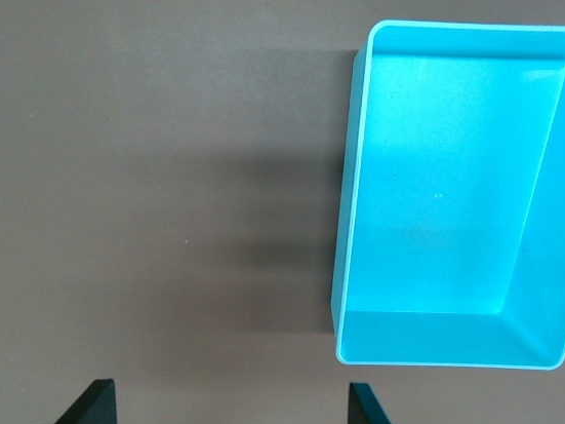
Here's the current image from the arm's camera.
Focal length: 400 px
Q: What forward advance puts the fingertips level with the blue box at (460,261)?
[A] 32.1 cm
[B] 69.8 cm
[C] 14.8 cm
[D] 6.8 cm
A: [A]
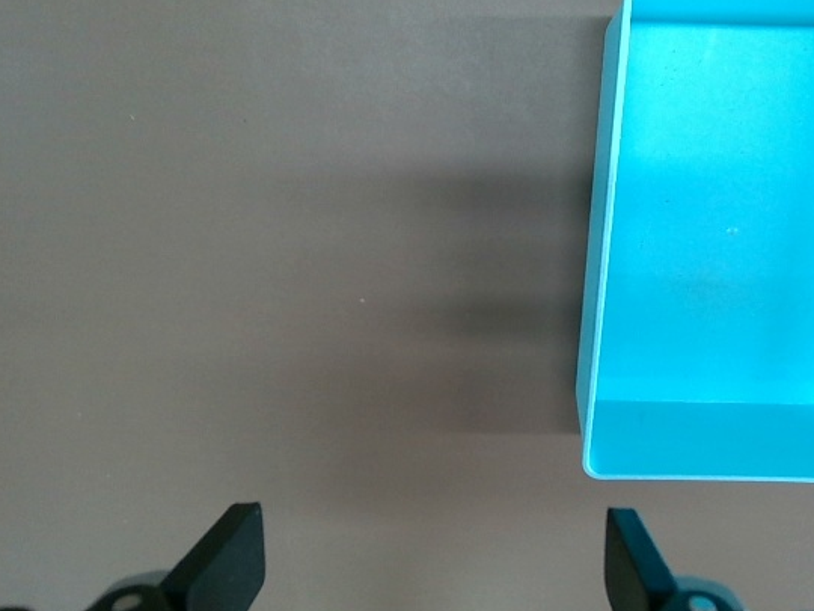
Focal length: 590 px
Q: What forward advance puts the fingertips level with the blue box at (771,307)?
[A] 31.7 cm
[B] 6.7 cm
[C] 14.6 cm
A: [A]
